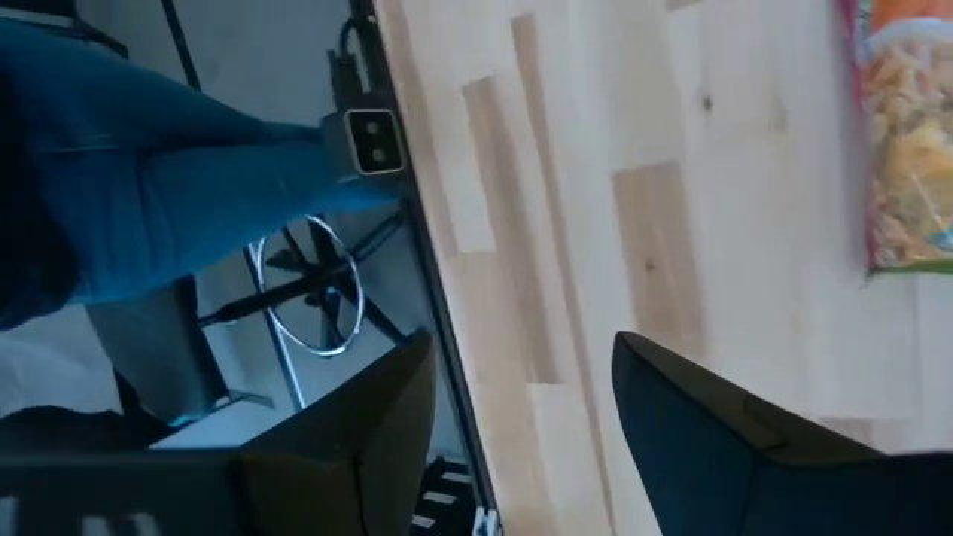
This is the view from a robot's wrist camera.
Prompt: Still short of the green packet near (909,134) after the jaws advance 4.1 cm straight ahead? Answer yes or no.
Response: yes

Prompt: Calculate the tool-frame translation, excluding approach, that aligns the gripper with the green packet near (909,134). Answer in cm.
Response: right 15.1 cm, up 4.1 cm

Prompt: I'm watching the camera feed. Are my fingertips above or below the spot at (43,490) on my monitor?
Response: above

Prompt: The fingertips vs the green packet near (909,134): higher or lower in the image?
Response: lower

